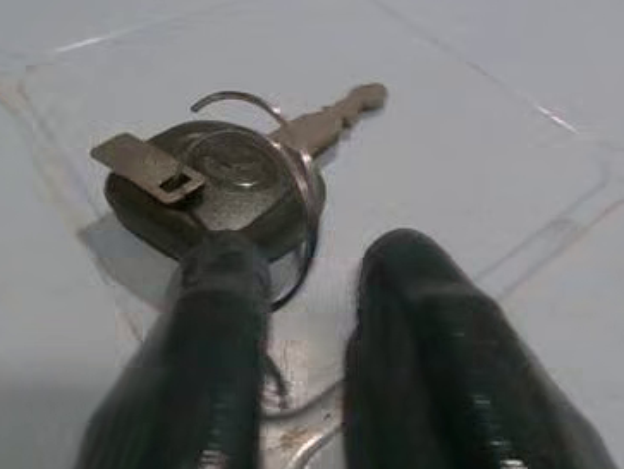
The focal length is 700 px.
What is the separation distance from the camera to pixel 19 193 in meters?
0.118

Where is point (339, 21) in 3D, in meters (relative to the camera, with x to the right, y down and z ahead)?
(0.007, -0.057, 0.184)

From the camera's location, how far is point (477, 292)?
9.5 cm

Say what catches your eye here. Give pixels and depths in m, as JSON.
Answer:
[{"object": "black-headed key", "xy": [219, 179], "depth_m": 0.124}]

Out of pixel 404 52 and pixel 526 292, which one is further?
pixel 404 52

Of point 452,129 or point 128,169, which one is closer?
point 128,169

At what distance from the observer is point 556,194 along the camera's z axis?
137 millimetres

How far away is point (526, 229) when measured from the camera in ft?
0.422

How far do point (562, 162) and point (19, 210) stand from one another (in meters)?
0.107

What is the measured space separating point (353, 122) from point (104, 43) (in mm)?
63

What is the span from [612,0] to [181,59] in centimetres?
13.7

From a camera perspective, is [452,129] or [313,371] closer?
[313,371]

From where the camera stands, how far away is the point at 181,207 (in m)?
0.117

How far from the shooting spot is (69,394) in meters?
0.091

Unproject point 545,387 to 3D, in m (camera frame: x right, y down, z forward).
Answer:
(0.027, 0.018, 0.083)

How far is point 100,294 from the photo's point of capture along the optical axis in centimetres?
10.5

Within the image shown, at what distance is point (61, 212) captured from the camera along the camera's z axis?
11.6 cm

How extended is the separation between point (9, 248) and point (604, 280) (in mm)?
99
